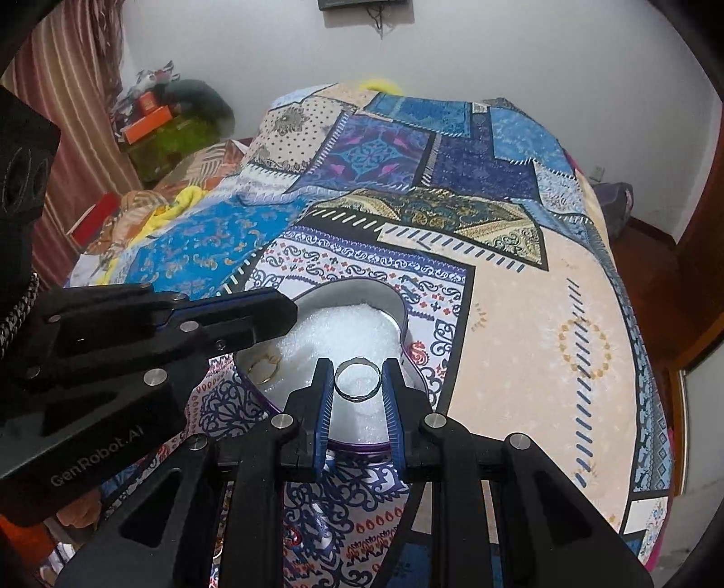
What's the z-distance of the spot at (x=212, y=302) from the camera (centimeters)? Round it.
10 cm.
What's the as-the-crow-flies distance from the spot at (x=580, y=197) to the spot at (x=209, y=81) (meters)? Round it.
1.88 m.
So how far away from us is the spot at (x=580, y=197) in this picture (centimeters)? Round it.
36 cm.
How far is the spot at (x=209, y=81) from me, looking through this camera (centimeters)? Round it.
113 cm.
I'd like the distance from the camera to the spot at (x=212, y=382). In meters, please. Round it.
0.17 m.
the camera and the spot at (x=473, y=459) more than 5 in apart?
No.
